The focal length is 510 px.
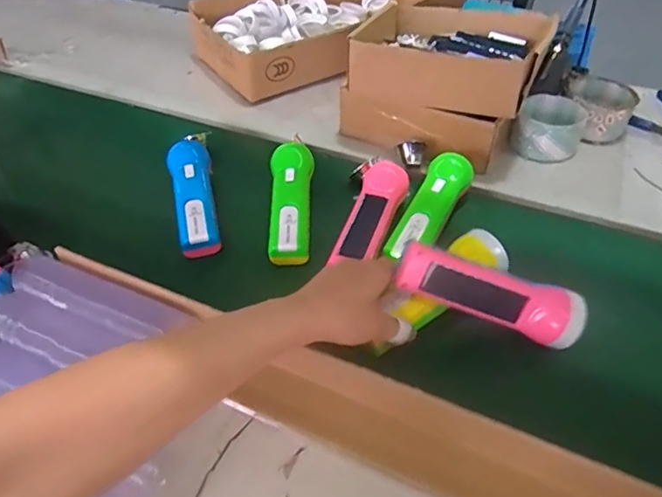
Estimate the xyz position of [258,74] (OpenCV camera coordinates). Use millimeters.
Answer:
(-103, -249, 729)

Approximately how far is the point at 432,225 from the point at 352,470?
26.3 cm

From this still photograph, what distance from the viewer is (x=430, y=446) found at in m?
0.397

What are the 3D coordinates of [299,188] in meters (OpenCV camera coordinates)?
(-0.037, -0.069, 0.586)

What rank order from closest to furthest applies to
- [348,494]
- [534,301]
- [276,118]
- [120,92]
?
[348,494], [534,301], [276,118], [120,92]

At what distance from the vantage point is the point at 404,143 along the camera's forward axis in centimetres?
63.3

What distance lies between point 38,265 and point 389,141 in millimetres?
425

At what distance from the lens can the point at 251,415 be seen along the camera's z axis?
427 mm

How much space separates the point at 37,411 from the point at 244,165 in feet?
1.634

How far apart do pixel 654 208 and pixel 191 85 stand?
0.671 metres

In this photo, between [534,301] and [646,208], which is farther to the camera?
[646,208]

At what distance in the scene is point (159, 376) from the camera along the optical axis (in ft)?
0.994

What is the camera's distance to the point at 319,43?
74.5cm

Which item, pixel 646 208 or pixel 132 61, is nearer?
pixel 646 208

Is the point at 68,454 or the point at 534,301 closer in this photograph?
the point at 68,454

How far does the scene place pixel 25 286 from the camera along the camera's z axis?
1.586 ft

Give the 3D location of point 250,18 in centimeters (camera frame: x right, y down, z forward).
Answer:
(-13.0, -37.0, 81.7)

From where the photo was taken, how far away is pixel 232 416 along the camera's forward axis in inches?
16.73

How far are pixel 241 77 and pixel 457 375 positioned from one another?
49.8 cm

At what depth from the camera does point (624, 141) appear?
67.1cm

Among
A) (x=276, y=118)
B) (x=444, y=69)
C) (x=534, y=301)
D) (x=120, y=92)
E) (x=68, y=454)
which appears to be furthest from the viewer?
(x=120, y=92)

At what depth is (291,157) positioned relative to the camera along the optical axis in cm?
59.9

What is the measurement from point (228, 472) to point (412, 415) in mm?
149
